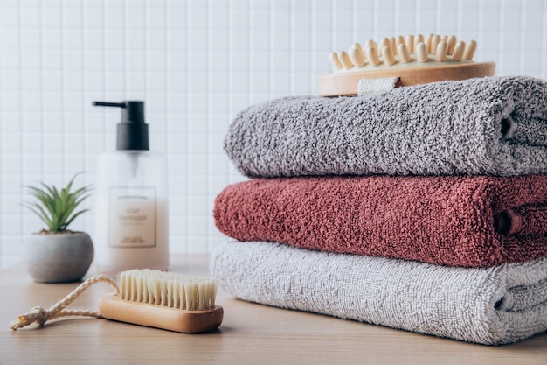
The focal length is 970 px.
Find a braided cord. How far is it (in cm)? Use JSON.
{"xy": [62, 305], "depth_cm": 81.3}
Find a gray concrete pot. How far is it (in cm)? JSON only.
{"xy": [58, 256], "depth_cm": 98.5}
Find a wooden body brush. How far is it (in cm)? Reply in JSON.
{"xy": [145, 303], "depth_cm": 78.8}
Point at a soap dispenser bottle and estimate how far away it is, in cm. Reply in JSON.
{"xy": [130, 199], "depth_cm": 101.6}
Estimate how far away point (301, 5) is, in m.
1.24
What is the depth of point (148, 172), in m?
1.04
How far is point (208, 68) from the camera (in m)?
1.25
